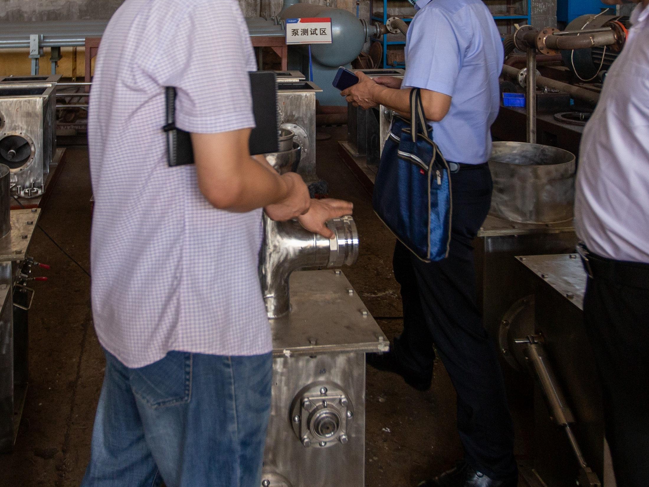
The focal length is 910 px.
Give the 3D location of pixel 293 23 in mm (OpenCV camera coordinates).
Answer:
(-252, -1770, 7203)

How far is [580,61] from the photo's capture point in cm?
504

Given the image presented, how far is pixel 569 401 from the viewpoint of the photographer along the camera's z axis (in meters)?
2.41

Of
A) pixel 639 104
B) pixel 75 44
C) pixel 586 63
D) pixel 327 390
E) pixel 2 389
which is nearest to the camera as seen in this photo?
pixel 639 104

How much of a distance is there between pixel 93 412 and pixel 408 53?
1.61 metres

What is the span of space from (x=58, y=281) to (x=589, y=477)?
3.00m

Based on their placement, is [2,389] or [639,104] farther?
[2,389]

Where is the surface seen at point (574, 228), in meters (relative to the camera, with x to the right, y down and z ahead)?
(0.76, -0.05, 2.73)

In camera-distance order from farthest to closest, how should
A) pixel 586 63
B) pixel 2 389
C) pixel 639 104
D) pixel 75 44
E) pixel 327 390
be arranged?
pixel 75 44, pixel 586 63, pixel 2 389, pixel 327 390, pixel 639 104

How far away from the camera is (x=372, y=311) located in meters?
4.17

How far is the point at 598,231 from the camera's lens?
1.58 m

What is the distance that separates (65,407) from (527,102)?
2260 millimetres

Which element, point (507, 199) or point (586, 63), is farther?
point (586, 63)

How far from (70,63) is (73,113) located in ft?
8.35

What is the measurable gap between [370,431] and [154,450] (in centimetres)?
144

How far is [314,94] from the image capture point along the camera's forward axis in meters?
5.57

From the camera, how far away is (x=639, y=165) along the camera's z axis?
4.85 ft

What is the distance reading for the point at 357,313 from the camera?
216 cm

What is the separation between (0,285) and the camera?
7.94 feet

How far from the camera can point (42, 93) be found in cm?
578

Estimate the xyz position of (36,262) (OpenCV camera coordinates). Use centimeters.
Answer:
(-107, 7, 342)

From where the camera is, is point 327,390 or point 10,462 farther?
point 10,462

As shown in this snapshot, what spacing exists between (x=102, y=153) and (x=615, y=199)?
88 centimetres
